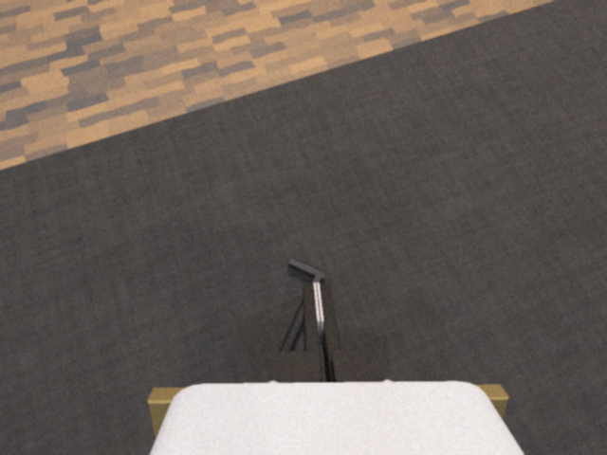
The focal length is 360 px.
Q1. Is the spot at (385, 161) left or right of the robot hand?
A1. Right.

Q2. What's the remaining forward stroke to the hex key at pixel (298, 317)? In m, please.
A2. 0.033 m.

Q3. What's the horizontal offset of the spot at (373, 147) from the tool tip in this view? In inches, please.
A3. Right by 2.0 in.

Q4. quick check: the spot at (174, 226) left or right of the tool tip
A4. Left.

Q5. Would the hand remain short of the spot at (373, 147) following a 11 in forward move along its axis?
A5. No.

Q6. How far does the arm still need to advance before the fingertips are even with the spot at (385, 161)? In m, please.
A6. 0.114 m.

